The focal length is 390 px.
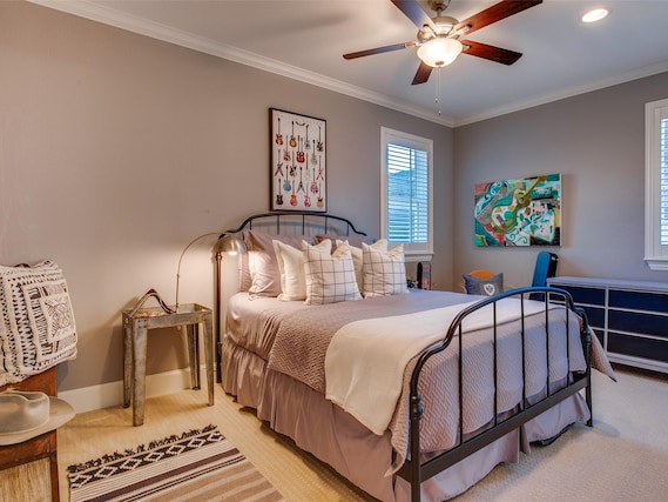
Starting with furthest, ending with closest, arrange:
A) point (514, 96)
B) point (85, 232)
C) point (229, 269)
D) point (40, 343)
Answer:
point (514, 96) > point (229, 269) > point (85, 232) > point (40, 343)

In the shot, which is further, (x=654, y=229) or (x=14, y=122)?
(x=654, y=229)

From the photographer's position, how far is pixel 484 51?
2.47m

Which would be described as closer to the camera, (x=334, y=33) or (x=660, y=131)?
(x=334, y=33)

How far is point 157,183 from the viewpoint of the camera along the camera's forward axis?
2.86m

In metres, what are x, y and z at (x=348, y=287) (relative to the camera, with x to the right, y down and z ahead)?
(0.10, 0.25, 2.69)

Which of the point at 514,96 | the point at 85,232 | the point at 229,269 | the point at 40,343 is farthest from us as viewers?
the point at 514,96

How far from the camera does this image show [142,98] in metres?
2.79

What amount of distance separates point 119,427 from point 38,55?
2347mm

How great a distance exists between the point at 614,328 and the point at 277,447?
9.99 feet

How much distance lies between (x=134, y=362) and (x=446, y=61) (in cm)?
263

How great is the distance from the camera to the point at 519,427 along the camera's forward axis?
74.9 inches

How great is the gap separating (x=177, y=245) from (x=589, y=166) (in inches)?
156

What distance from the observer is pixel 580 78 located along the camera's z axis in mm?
3698

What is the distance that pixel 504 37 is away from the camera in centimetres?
294

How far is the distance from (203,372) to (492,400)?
224 cm

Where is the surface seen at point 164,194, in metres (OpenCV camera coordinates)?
(-1.26, -0.42, 2.88)

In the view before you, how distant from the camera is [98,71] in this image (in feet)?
8.59

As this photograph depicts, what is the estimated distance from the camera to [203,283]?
3083 mm

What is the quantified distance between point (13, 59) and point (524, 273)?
15.8ft

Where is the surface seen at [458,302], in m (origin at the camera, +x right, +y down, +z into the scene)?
(0.82, 0.34, 2.54)

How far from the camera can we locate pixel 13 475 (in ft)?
3.96

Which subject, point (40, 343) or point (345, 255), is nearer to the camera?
point (40, 343)
